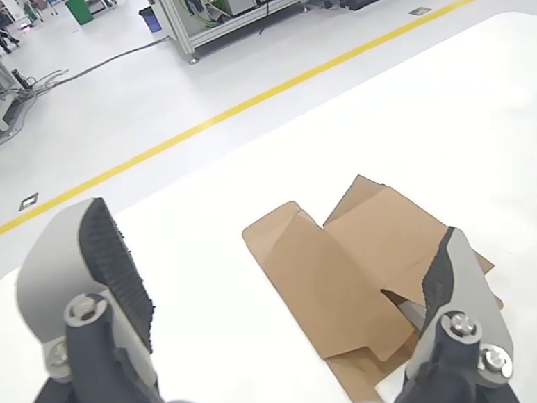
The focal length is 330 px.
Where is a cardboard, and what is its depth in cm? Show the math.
Position in the image: (377, 241)
Endpoints: (299, 323), (445, 225)
Span in the image = √((445 − 299)² + (323 − 225)²) = 176 px
Actual span ≈ 15.0 cm
Distance = focal length × actual span / span in the image = 330 × 15.0 / 176 = 28.1 cm
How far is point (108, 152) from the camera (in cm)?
211.3
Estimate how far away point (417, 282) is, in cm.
24.4
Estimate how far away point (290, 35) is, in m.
2.605
